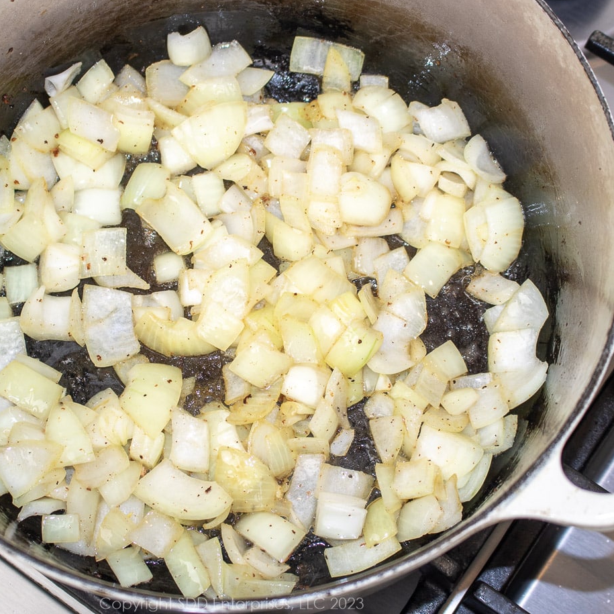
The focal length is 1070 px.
From the image, estimate how long the diced onion piece seen at [181, 494] really is. Reply in plain English.
That's around 32 millimetres.
What depth would a depth sensor at the camera report for the diced onion piece seen at [181, 494]? Reply in plain English.
Maybe 367 millimetres.
